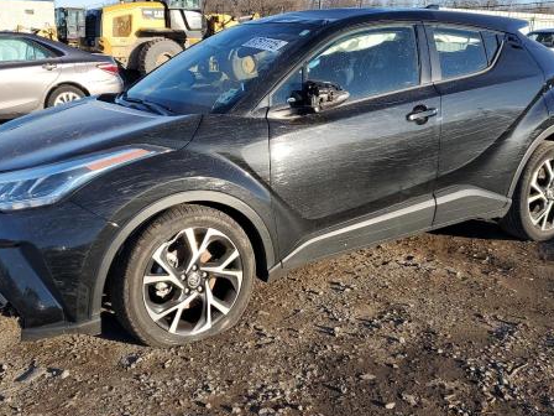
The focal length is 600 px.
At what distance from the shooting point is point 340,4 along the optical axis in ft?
210

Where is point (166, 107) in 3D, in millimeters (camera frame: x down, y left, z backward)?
(-602, 661, -3543)

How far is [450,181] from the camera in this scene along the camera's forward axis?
398 centimetres

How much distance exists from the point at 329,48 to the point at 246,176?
100 cm

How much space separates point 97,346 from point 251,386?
901mm

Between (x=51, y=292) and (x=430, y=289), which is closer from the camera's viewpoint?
(x=51, y=292)

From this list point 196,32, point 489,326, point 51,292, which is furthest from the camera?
point 196,32

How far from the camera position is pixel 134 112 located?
3.52 m

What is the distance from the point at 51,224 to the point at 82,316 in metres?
0.47

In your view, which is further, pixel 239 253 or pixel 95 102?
pixel 95 102

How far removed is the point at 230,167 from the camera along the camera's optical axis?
313 centimetres

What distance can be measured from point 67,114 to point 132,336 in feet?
4.94

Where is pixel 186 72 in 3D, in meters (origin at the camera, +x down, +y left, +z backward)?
(-0.91, 0.61, -4.01)

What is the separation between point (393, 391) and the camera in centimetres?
279

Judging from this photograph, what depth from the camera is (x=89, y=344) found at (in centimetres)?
315

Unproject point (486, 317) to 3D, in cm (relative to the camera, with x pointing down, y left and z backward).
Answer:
(64, -122, -354)

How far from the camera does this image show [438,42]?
13.1 feet

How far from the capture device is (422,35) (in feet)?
13.0

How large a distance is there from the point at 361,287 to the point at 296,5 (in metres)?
66.2

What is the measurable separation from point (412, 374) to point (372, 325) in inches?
20.6

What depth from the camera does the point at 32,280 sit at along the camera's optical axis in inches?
107

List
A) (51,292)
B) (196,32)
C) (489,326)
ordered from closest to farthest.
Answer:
1. (51,292)
2. (489,326)
3. (196,32)

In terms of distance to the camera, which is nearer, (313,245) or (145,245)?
(145,245)
